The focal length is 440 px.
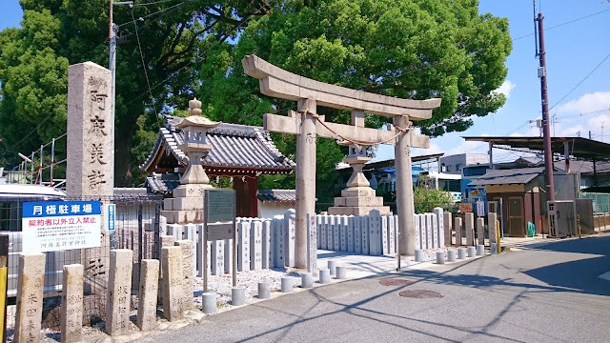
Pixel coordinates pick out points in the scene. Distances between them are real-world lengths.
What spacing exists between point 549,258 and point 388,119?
13.3 meters

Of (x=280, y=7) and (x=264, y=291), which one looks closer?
(x=264, y=291)

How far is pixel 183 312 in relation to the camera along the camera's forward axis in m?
6.71

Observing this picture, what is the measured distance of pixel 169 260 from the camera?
6516 mm

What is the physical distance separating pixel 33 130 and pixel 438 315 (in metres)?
27.7

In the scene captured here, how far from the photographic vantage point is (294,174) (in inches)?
998

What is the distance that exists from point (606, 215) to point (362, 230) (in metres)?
17.4

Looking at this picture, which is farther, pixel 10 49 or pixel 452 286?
pixel 10 49

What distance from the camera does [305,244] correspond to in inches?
421

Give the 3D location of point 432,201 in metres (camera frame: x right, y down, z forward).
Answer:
(7.42, 1.75, 25.66)

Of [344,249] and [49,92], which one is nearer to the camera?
[344,249]

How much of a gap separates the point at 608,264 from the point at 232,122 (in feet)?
55.2

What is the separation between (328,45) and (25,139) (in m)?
20.5

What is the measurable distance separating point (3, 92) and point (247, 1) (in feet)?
51.3

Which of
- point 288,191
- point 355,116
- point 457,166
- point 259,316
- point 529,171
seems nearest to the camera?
point 259,316

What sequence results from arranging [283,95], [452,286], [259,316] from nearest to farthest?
[259,316] < [452,286] < [283,95]

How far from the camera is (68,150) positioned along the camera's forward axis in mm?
8227

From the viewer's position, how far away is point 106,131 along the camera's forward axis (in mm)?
8375

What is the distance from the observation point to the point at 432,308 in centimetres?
714

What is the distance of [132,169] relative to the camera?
30.7 m

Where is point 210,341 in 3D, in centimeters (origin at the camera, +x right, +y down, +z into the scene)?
(-122, 219, 566)

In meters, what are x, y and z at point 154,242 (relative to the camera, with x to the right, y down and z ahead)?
(-2.58, 1.22, 7.55)

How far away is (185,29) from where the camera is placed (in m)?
31.3
